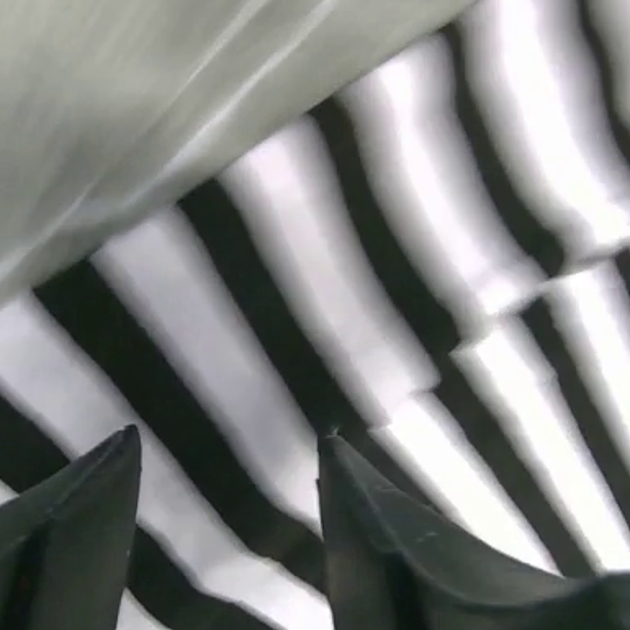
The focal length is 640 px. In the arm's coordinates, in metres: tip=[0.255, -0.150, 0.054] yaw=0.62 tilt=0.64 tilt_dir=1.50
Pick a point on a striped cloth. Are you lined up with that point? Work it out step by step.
Striped cloth: at (496, 261)
Where the gripper would land if lowered vertically: (171, 379)
Offset right in the image ≈ 0.112 m
Offset up in the image ≈ 0.026 m
Image right, in the arm's axes = (cos(yaw), sin(yaw)) = (cos(0.62), sin(0.62)) = (0.814, 0.581)
Image up, in the arm's axes = (-sin(yaw), cos(yaw)) = (-0.581, 0.814)
Move = offset right × image right + offset up × image up = 0.112 × (0.814, 0.581) + 0.026 × (-0.581, 0.814) = (0.076, 0.086) m
Target = tip + move = (0.255, -0.150) + (0.076, 0.086) = (0.331, -0.064) m
Distance to move = √(0.076² + 0.086²) = 0.115 m
Lined up (within 0.02 m)? 0.115 ≥ 0.02, so no
